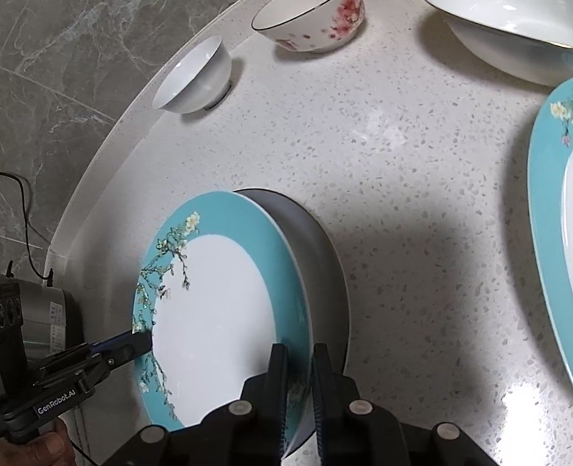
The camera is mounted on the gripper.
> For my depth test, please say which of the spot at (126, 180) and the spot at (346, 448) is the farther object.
spot at (126, 180)
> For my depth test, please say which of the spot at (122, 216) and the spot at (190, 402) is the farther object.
spot at (122, 216)
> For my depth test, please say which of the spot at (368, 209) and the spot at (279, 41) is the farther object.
spot at (279, 41)
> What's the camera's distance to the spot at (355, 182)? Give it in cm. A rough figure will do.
17
